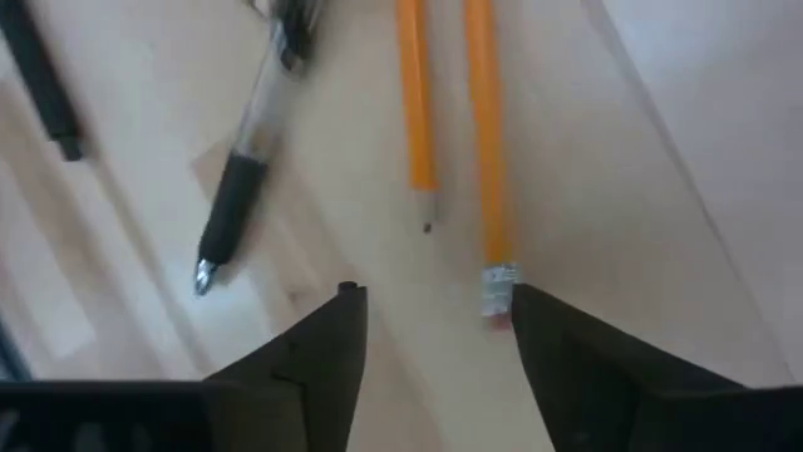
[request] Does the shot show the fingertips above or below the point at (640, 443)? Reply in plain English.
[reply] The fingertips appear above the point at (640, 443) in the shot.
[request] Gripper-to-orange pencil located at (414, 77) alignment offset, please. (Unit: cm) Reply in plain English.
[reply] 0.8 cm left and 5.5 cm up.
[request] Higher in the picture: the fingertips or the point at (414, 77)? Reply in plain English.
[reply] In the picture, the point at (414, 77) appears higher than the fingertips.
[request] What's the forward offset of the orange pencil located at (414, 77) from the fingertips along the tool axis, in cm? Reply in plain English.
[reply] Roughly 1.8 cm.
